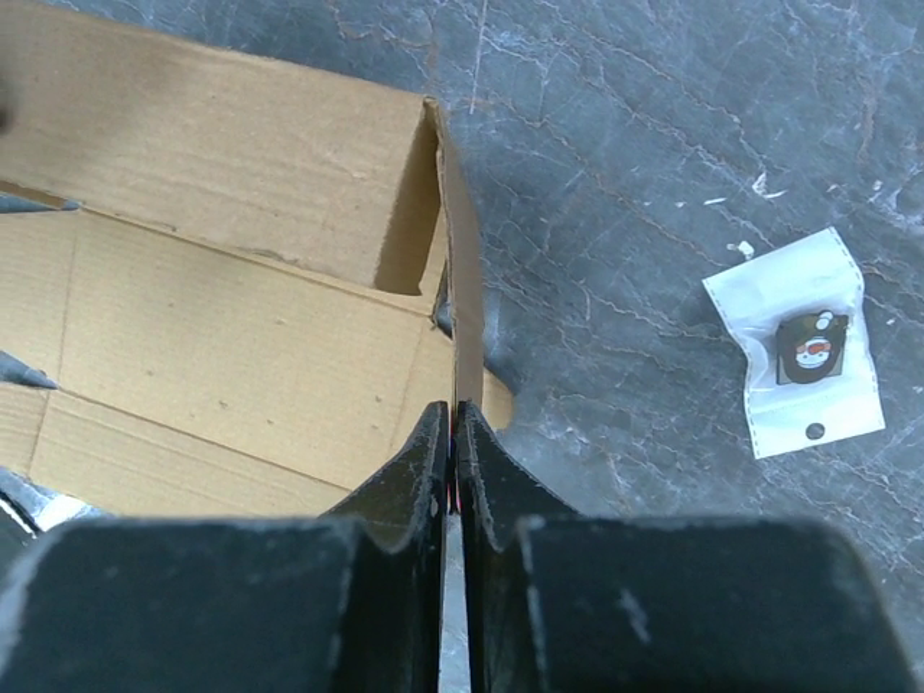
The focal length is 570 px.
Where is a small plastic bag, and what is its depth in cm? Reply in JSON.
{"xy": [790, 303], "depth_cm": 21.4}
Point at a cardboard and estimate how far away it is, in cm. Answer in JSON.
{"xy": [225, 311], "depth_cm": 25.1}
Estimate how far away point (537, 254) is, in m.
0.234
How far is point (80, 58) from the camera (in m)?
0.151
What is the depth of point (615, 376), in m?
0.239
